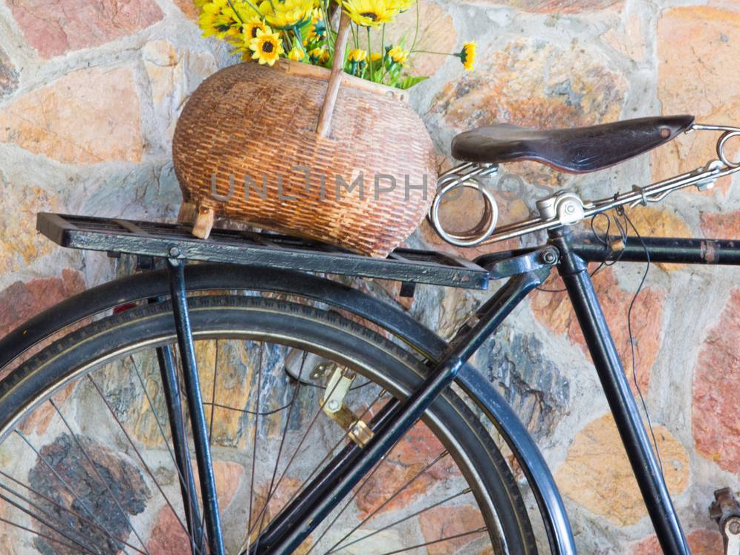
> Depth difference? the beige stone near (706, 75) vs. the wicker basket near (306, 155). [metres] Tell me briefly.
Something like 0.29 metres.
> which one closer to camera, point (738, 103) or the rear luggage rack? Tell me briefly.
The rear luggage rack.
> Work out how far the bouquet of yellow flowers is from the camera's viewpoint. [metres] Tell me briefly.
About 1.22 metres.
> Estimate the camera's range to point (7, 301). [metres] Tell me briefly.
I'd say 1.32 metres.
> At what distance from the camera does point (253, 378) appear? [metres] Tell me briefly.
Roughly 1.39 metres from the viewpoint.
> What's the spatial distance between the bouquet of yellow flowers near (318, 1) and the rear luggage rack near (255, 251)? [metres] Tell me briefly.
Estimated: 0.28 metres.
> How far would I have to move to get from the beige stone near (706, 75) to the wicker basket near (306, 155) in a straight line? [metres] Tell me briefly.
Estimated: 0.54 metres.
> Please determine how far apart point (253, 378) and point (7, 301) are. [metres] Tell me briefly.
About 0.29 metres.
